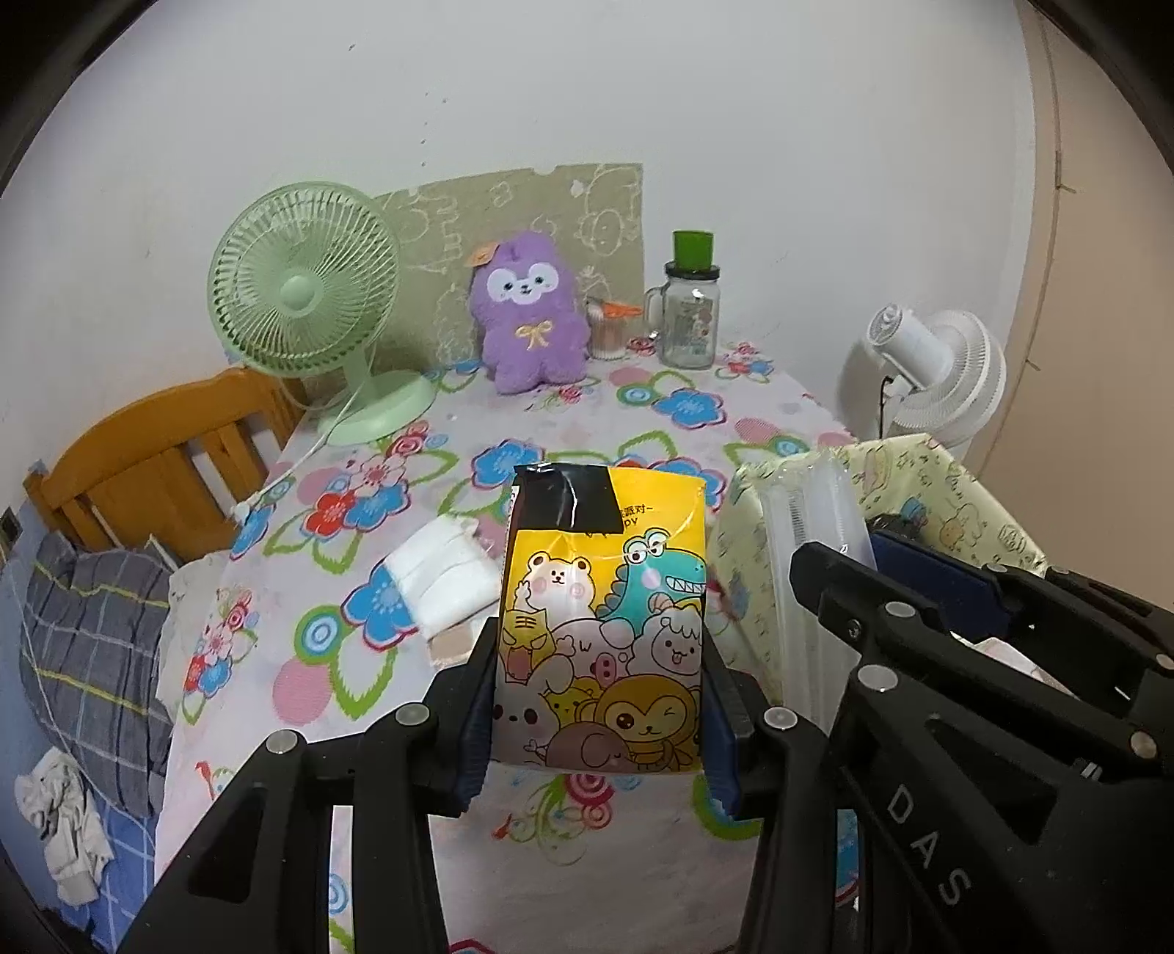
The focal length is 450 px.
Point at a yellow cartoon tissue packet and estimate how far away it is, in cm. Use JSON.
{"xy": [596, 687], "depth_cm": 9.3}
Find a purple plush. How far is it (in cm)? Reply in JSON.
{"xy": [523, 296], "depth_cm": 51.0}
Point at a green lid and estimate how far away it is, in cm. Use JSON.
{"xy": [690, 246], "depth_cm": 47.7}
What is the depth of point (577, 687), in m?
0.093
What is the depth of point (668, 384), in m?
0.551
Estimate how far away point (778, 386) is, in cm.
54.5
